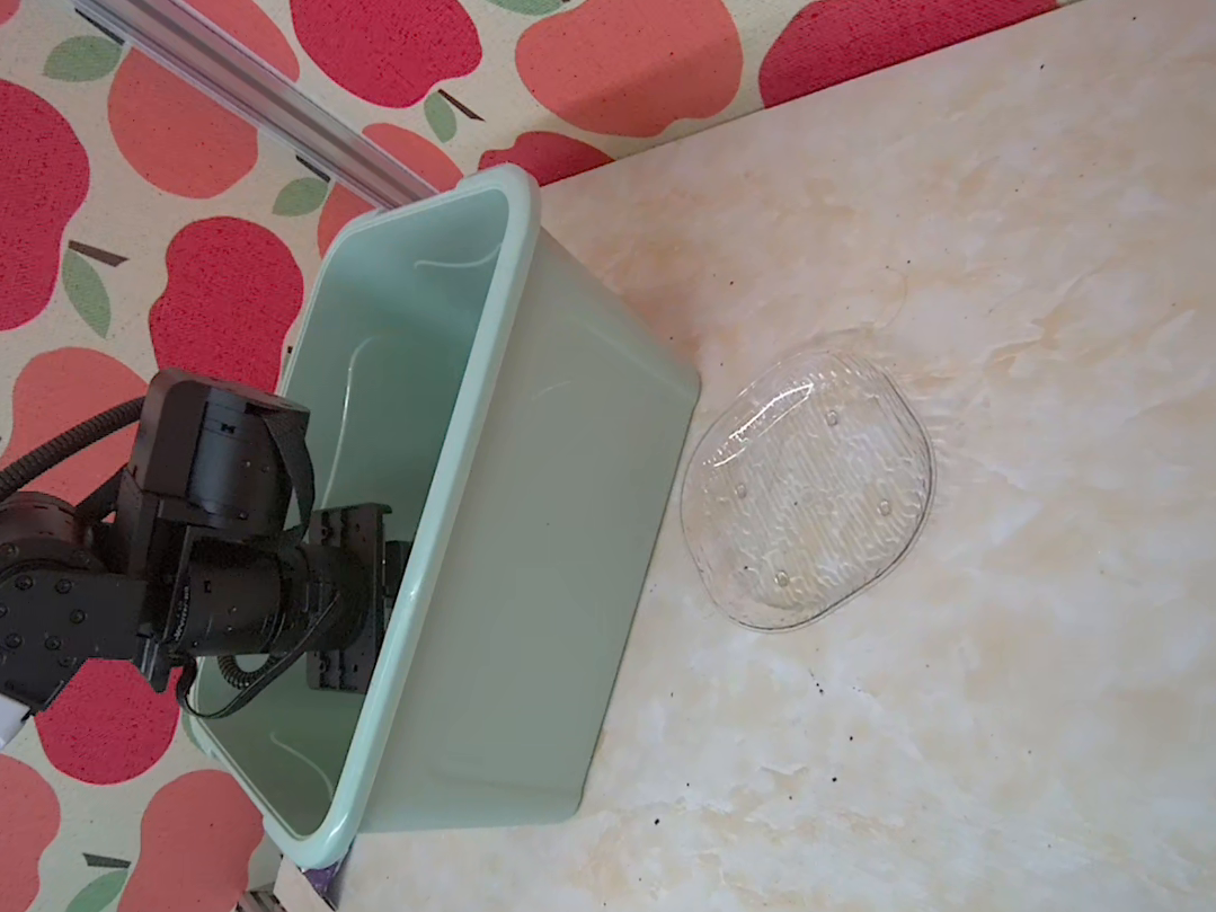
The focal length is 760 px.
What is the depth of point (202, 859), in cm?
79.3
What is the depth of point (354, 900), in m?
0.670
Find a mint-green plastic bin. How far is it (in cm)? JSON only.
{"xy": [502, 405], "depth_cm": 39.0}
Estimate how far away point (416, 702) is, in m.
0.388
